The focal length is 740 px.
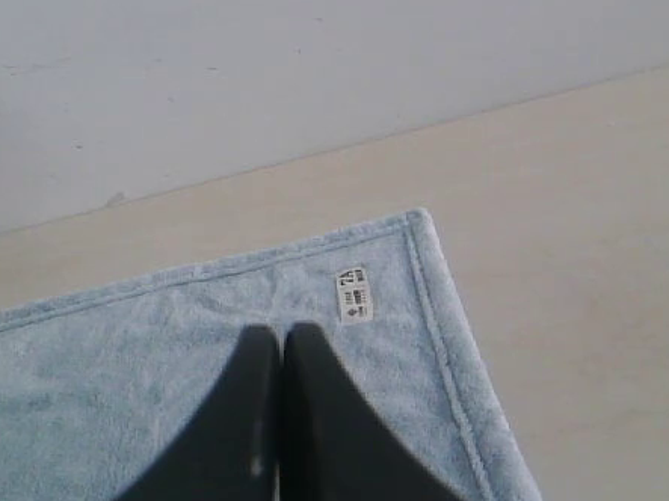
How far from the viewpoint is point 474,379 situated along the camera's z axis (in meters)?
0.402

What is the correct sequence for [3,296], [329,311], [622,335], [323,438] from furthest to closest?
[3,296] > [329,311] > [622,335] > [323,438]

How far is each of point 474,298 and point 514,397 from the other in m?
0.085

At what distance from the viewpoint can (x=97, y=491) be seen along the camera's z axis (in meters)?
0.400

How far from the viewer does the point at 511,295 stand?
460 millimetres

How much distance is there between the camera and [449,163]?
61.7cm

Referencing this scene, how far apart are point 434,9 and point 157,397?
1.288ft

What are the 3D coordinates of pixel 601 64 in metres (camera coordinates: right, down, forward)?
(0.237, -0.166, 0.670)

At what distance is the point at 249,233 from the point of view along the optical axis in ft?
1.964

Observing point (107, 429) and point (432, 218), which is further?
point (432, 218)

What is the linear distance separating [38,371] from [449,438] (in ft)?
0.930

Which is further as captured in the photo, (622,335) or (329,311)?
(329,311)

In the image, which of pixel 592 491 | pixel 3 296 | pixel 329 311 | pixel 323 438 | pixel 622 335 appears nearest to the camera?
pixel 323 438

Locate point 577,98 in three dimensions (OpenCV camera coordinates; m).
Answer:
(0.213, -0.134, 0.663)

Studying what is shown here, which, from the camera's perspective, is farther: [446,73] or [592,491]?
[446,73]

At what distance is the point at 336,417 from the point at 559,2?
2.037 feet

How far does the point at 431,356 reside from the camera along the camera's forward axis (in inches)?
16.71

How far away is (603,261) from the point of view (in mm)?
467

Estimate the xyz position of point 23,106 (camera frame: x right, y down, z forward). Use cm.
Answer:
(-28.0, -12.9, 64.9)

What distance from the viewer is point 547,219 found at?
519 millimetres

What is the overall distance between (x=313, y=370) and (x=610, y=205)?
0.457 meters

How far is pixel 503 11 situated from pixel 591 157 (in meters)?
0.154

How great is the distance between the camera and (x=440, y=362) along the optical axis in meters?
0.418
